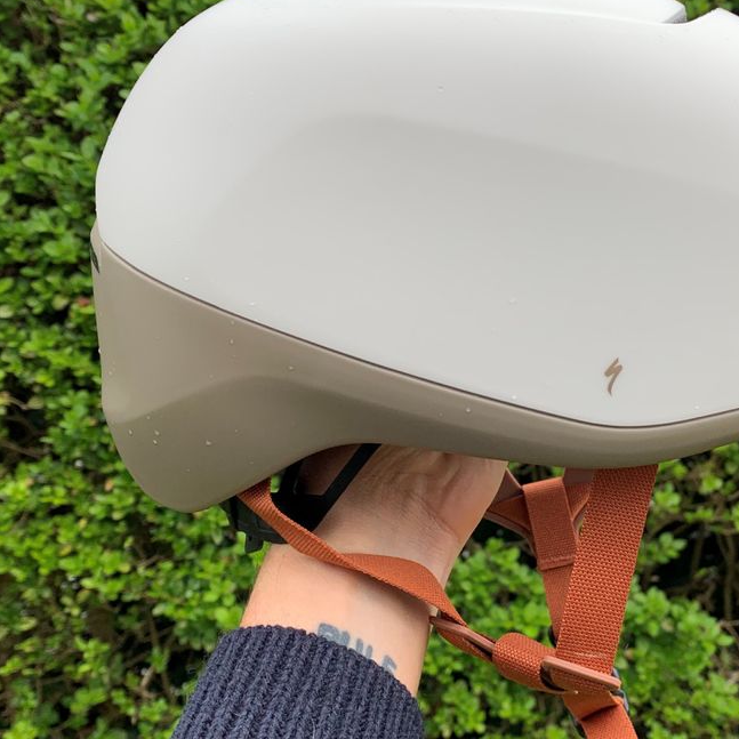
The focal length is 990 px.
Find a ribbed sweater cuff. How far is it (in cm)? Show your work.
Pixel: (294, 691)
Opposite edges: (194, 688), (416, 703)
Size in the image = √((416 - 194)² + (703 - 688)²) = 223 px
Real size ≈ 7.9 cm
Distance = focal length × real size / size in the image = 990 × 7.9 / 223 = 35.1 cm
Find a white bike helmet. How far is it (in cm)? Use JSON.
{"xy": [479, 234], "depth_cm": 33.7}
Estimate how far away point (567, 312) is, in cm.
33.7
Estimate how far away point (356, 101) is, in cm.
33.9
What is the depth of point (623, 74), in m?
0.34
